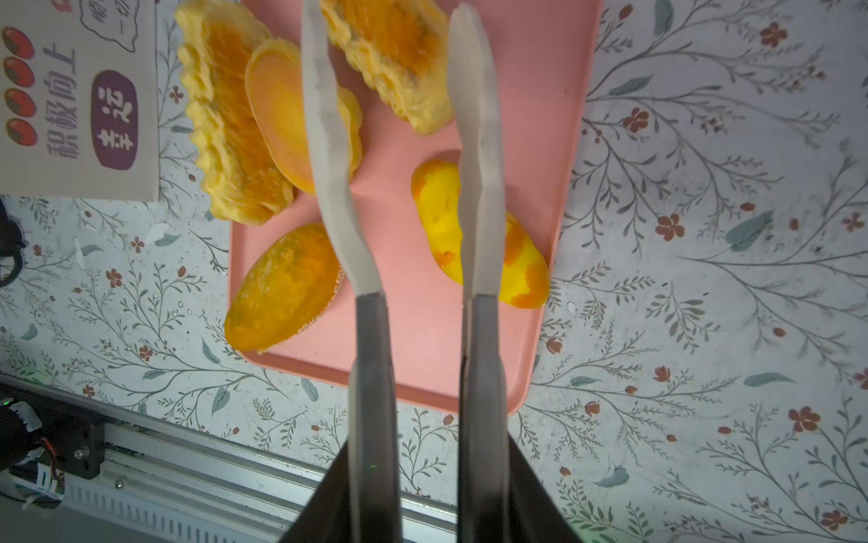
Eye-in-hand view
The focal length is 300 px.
- Which object is farther from the gripper's fingertips in 3D space, the pink tray located at <540, 35> or the speckled yellow bread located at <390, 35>?
a: the speckled yellow bread b: the pink tray
- b
- To get the pink tray located at <540, 35> over to the ragged orange pastry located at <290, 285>, would it have to go right or left in the image?
a: left b: right
- a
- Considering only the image's vertical axis, to reach the speckled yellow bread, which way does the ragged orange pastry need to move?
a: up b: down
- a
- Picture the gripper moving 30 cm forward the way it points: would its fingertips end up past the ragged orange pastry?
a: No b: Yes
- b
